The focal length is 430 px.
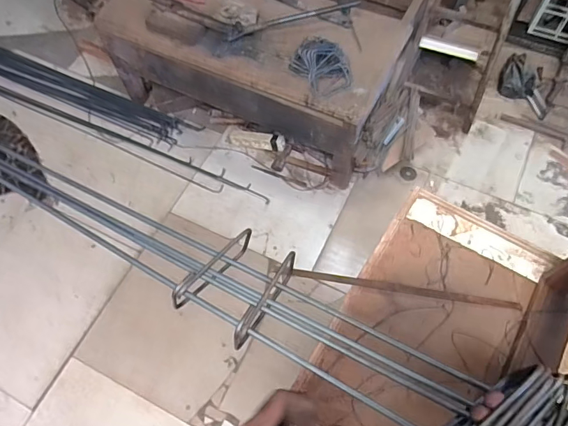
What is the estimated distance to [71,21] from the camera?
7.510 feet

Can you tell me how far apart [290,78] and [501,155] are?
974 mm

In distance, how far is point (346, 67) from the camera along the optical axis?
4.559 ft

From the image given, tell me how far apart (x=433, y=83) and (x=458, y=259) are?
1.56m

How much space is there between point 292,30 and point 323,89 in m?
0.29

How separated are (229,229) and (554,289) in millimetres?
1240

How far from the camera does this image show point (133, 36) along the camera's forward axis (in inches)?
63.40

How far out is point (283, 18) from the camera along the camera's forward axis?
1535 millimetres

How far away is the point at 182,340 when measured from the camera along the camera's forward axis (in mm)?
1498

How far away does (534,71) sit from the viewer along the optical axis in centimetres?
188.5

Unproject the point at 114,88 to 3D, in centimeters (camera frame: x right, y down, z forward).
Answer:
(-82.4, -60.4, 211.0)

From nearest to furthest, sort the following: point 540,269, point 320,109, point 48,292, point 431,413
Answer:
point 431,413 < point 540,269 < point 320,109 < point 48,292

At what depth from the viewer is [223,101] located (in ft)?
5.33

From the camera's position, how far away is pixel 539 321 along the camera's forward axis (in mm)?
563

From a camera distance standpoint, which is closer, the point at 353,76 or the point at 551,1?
the point at 353,76

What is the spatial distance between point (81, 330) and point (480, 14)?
2.35m

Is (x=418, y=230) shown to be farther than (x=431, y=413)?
Yes

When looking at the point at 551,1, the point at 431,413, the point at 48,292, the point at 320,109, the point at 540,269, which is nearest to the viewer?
the point at 431,413

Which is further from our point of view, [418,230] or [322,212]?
[322,212]

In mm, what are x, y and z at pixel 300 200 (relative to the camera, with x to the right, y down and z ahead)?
(67, -49, 1723)

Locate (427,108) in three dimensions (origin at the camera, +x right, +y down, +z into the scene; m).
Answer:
(0.650, -0.473, 1.969)

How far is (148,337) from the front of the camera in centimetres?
151.2

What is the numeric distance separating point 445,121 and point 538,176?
1.425 feet
